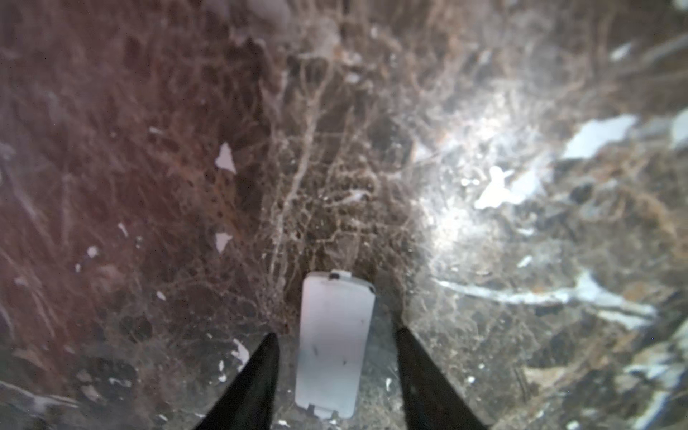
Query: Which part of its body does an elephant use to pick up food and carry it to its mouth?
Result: An elephant uses its trunk to pick up food and bring it to its mouth.
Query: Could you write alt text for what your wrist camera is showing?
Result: A small, pale rectangular object lies on a brown marbled surface near two dark gripper fingers.
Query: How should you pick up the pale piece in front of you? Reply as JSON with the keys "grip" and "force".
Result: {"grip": "pinch it across its two long sides", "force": "gentle"}
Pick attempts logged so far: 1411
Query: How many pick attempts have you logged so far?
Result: 1411 pick attempts
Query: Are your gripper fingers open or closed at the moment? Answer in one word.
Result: Open
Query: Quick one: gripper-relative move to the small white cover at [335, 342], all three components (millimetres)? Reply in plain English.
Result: It needs 0 millimeters to the right, 9 millimeters up and 5 millimeters back.
